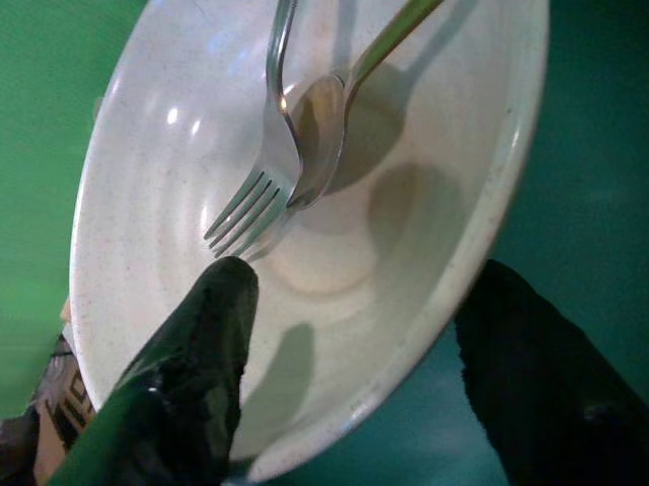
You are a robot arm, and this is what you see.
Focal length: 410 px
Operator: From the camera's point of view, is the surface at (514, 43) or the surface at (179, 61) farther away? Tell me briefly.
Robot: The farther one is the surface at (179, 61).
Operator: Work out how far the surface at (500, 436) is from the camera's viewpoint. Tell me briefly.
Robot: Its depth is about 7.8 cm.
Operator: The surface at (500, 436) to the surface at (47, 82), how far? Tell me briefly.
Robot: My estimate is 28.6 cm.
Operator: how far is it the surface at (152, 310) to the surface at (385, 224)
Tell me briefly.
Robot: They're about 10.0 cm apart.
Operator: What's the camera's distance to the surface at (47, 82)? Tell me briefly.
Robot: 24.1 cm.
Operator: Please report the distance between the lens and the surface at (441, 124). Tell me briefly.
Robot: It's roughly 12.1 cm from the lens.
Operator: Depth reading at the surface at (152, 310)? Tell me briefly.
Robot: Looks like 16.5 cm.
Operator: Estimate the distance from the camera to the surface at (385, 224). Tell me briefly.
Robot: Approximately 13.3 cm.
